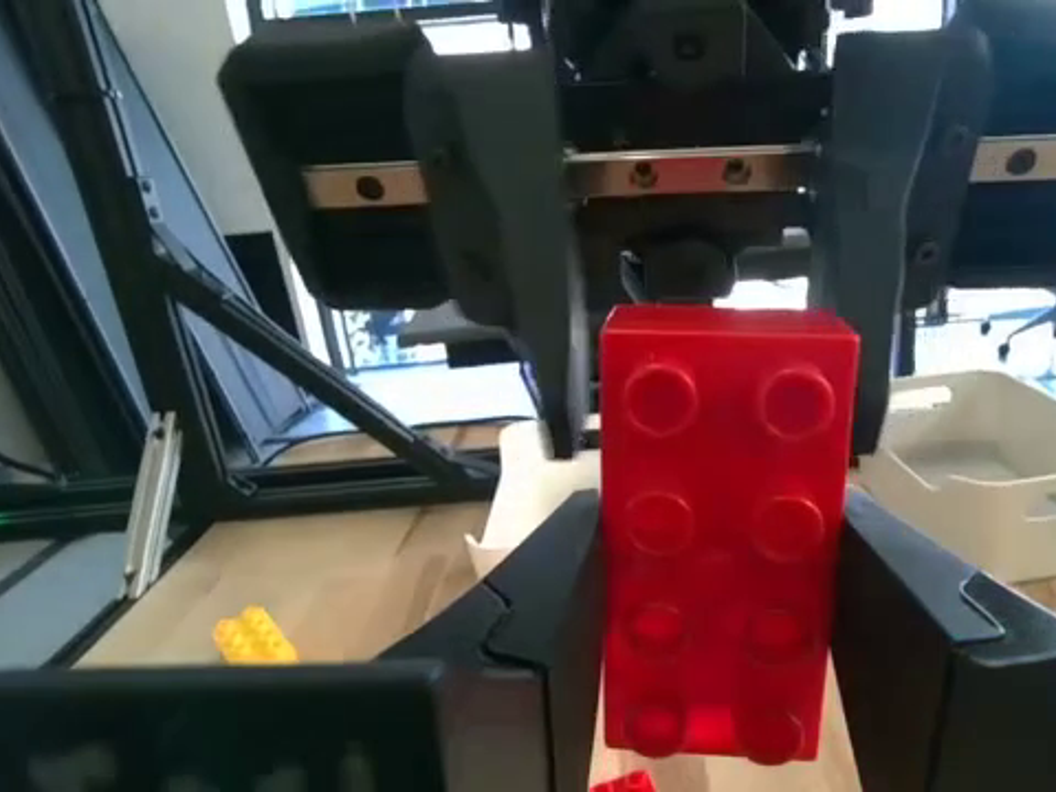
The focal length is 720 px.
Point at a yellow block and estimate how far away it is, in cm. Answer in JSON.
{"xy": [251, 641], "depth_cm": 44.1}
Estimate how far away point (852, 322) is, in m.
0.123
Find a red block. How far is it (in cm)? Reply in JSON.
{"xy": [724, 381], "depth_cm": 8.8}
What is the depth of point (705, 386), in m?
0.088
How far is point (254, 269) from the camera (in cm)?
303.3
